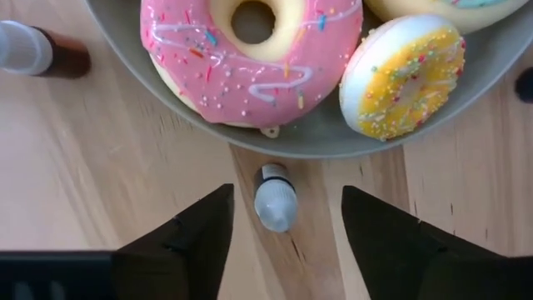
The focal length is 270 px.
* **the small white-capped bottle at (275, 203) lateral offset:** left 0.8 cm
